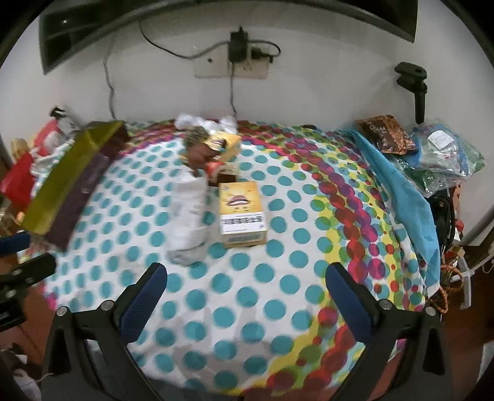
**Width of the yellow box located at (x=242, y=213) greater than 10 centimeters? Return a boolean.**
false

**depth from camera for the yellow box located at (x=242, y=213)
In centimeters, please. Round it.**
22 centimeters

